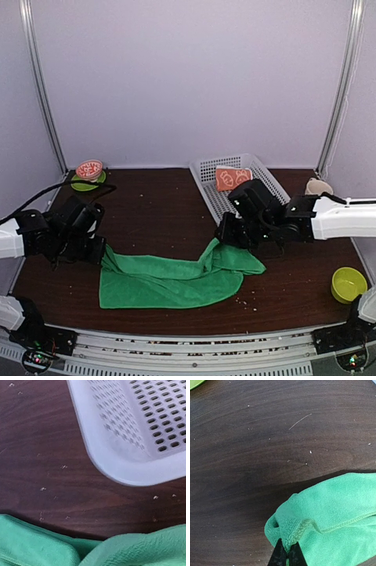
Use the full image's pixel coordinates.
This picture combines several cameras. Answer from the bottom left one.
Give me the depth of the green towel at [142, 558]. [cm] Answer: ~9.3 cm
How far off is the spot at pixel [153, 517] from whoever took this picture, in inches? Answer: ~7.7 in
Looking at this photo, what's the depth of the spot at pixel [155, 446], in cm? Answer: ~20.1 cm
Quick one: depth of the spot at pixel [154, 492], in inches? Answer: ~7.9 in
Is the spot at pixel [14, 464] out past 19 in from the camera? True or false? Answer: false
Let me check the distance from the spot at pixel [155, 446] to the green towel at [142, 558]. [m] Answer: ~0.141 m
